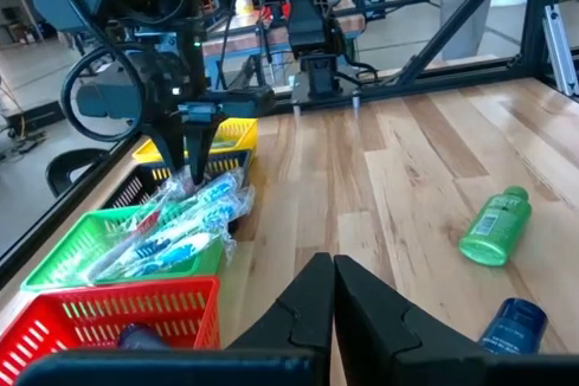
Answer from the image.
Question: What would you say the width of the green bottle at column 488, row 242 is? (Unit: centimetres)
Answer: Best guess: 3.6cm.

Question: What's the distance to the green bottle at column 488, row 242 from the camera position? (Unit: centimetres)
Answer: Maybe 30.7cm.

